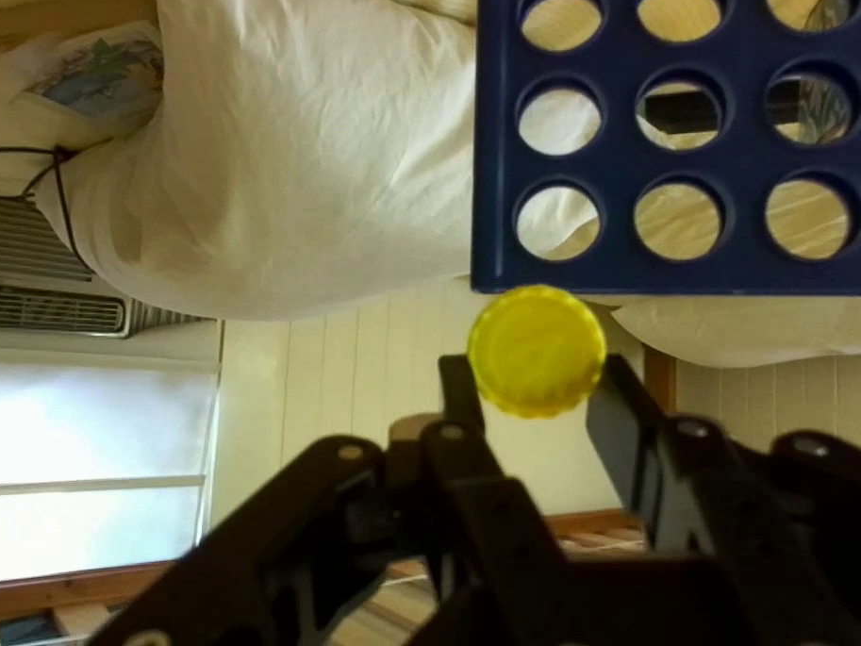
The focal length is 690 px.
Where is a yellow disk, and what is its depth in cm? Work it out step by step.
Position in the image: (537, 352)
Edges: (516, 289), (560, 413)
Size in the image = √((560 − 516)² + (413 − 289)²) = 132 px
Physical size ≈ 3.1 cm
Depth = focal length × physical size ÷ size in the image = 690 × 3.1 ÷ 132 = 16.2 cm
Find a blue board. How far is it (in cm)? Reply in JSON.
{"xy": [743, 119], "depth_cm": 19.5}
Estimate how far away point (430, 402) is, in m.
1.571
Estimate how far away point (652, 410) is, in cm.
13.6
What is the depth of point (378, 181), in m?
0.476
